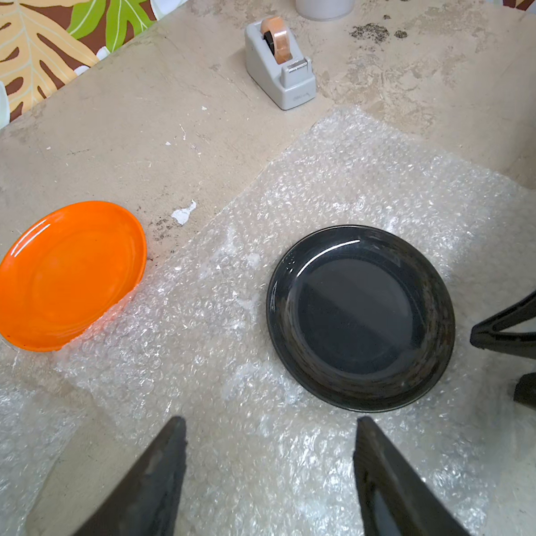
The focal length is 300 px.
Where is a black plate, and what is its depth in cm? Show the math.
Pixel: (359, 307)
Edges: (298, 381), (423, 256)
Span in pixels = sqrt((423 - 298)^2 + (381 - 256)^2) = 177 px
True span ≈ 14.9 cm
Distance = focal length * true span / span in pixels = 300 * 14.9 / 177 = 25.3 cm
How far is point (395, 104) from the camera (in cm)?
37.8
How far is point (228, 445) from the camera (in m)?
0.229
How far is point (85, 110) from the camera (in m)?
0.427
